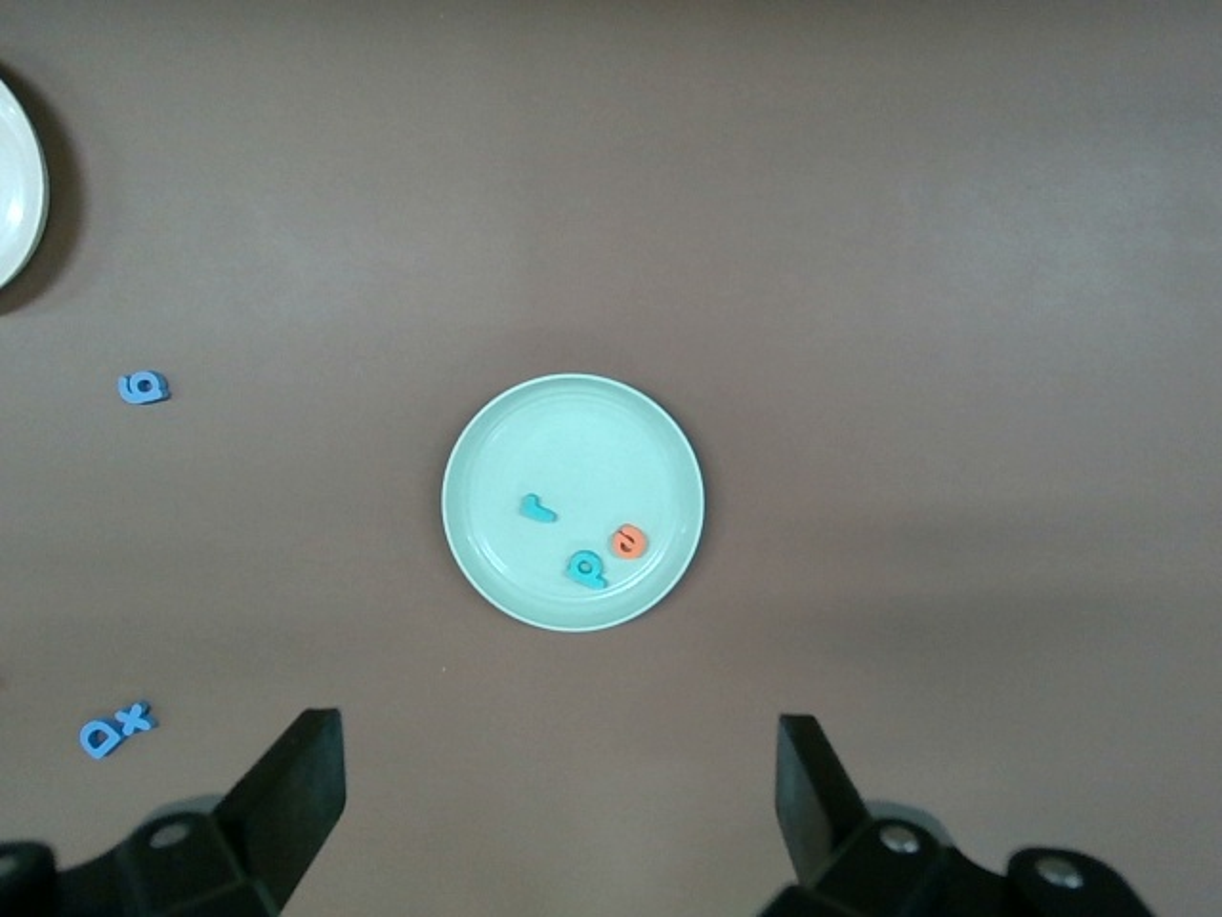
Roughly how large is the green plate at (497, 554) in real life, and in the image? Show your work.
Real size ≈ 20.1 cm
Opposite edges: (442, 503), (705, 503)
Size in pixels = 705 - 442 = 263 px
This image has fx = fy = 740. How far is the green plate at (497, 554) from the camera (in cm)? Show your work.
Depth = focal length · real size / size in pixels = 740 · 20.1 / 263 = 56.6 cm
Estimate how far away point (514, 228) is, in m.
0.560
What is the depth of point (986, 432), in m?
0.571
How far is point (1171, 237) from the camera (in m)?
0.549
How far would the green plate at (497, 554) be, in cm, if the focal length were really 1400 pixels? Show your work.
Depth = focal length · real size / size in pixels = 1400 · 20.1 / 263 = 107.0 cm
